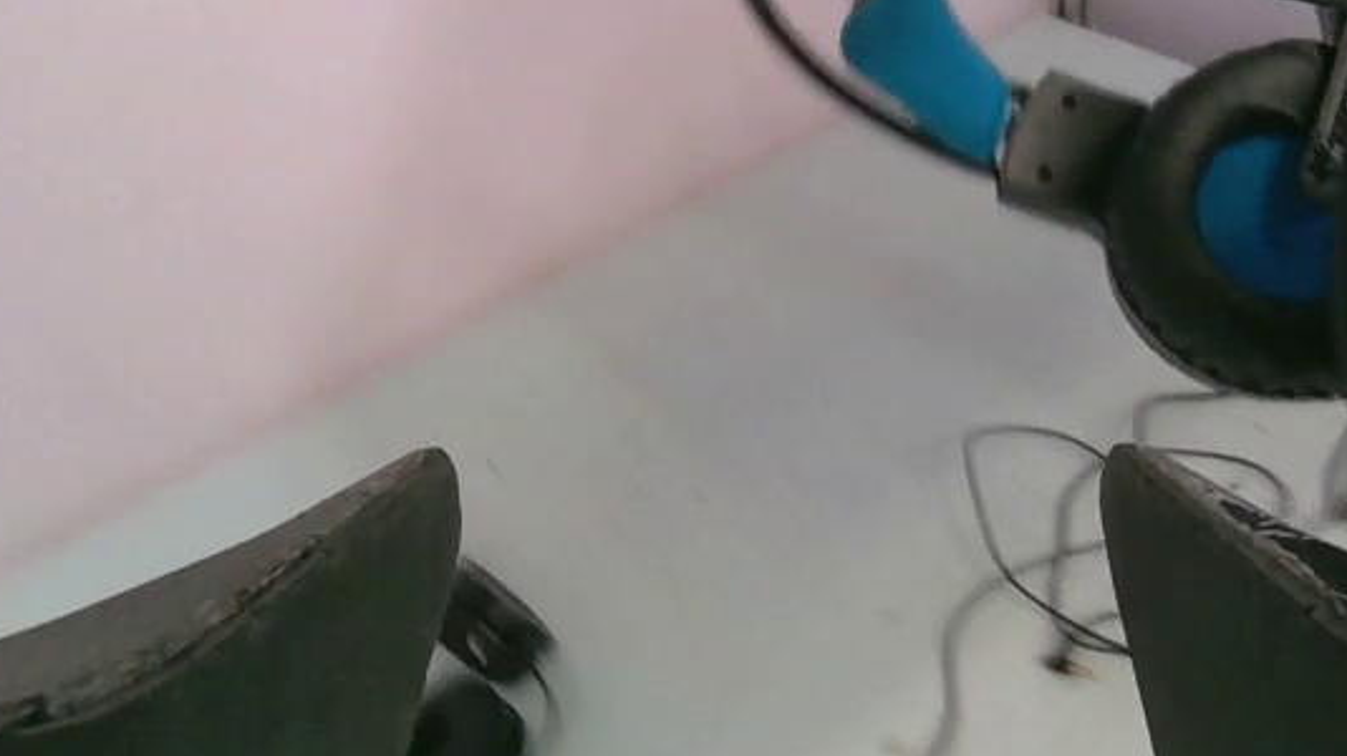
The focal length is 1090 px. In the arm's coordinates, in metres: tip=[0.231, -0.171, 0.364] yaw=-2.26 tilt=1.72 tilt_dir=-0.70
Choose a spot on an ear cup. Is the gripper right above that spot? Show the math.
Ear cup: at (1217, 235)
Spot straight below the gripper: below the picture
Offset right in the picture ≈ 0.111 m
Offset up in the picture ≈ 0.141 m
Picture right, in the arm's axes = (cos(yaw), sin(yaw)) = (cos(-2.26), sin(-2.26)) = (-0.636, -0.772)
Picture up, in the arm's axes = (-sin(yaw), cos(yaw)) = (0.772, -0.636)
Move = offset right × picture right + offset up × picture up = 0.111 × (-0.636, -0.772) + 0.141 × (0.772, -0.636) = (0.038, -0.175) m
Goal = tip + move = (0.231, -0.171) + (0.038, -0.175) = (0.269, -0.346) m
Distance to move = √(0.038² + (-0.175)²) = 0.179 m
Lined up (within 0.02 m)? 0.179 ≥ 0.02, so no
